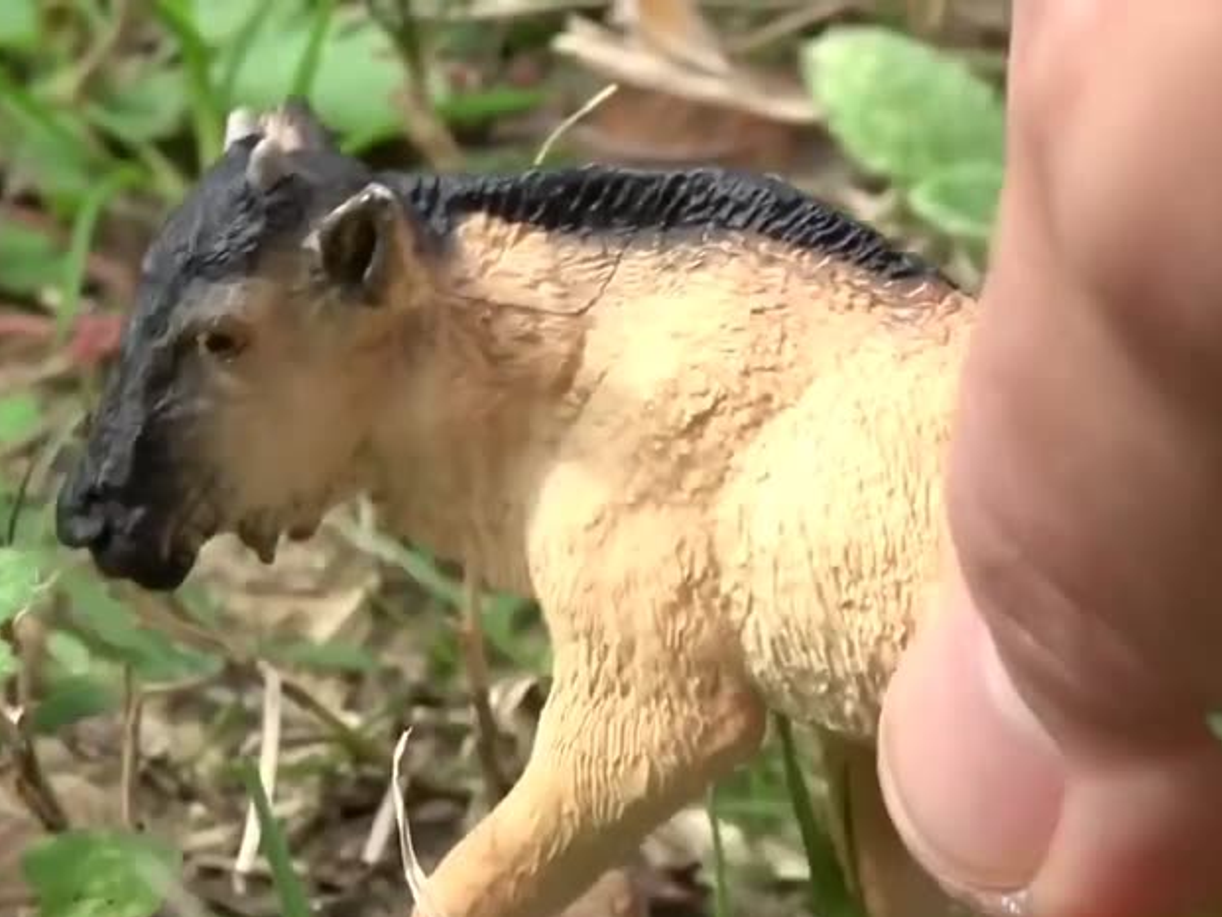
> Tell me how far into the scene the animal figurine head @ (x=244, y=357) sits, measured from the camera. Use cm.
19.3 centimetres or so.
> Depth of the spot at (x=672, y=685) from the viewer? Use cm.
19.3 centimetres from the camera.
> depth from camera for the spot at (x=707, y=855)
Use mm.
Roughly 242 millimetres.
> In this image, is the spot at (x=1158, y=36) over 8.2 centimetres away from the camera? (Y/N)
Y
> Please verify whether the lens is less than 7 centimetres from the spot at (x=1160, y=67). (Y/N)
N
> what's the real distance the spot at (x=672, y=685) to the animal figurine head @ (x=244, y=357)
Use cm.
Best guess: 2.8 centimetres.
